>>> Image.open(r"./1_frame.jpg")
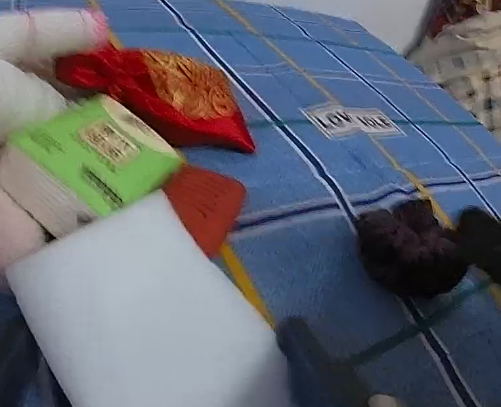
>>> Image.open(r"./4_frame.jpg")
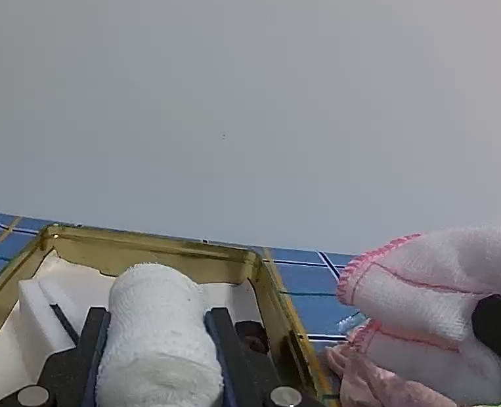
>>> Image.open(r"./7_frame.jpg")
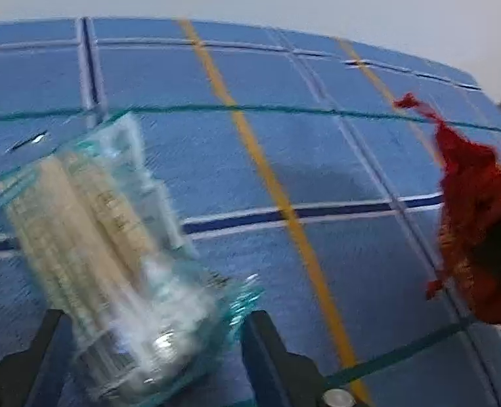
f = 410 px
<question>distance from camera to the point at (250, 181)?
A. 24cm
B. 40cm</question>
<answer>A</answer>
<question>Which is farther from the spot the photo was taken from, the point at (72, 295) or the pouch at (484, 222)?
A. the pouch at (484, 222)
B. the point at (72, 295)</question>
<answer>A</answer>
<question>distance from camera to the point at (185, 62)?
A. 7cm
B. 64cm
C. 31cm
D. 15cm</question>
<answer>C</answer>
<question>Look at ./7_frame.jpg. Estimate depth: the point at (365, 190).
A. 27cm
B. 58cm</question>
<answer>A</answer>
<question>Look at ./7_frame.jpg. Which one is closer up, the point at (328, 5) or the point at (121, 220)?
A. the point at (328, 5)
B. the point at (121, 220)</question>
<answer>B</answer>
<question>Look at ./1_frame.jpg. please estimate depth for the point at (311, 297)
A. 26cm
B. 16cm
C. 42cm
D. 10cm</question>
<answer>B</answer>
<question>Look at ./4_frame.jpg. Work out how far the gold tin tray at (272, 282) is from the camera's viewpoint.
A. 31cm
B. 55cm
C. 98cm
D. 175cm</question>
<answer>A</answer>
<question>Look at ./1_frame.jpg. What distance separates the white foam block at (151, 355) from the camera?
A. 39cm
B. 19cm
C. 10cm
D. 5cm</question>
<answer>C</answer>
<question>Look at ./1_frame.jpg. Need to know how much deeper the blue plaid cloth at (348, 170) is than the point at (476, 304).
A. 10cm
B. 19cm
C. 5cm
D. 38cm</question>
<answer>C</answer>
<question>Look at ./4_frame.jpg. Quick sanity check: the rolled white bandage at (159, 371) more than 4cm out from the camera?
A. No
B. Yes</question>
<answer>B</answer>
